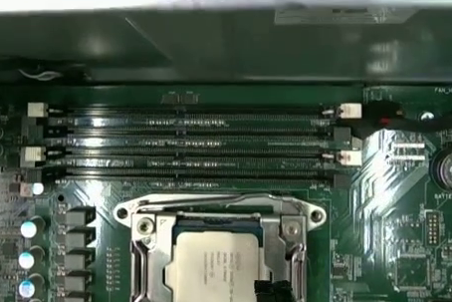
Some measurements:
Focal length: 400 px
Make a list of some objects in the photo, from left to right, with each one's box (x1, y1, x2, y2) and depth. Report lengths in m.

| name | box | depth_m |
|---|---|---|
| cylindrical capacitor | [18, 246, 45, 270] | 0.189 |
| cylindrical capacitor | [18, 274, 45, 299] | 0.188 |
| cylindrical capacitor | [20, 216, 46, 239] | 0.189 |

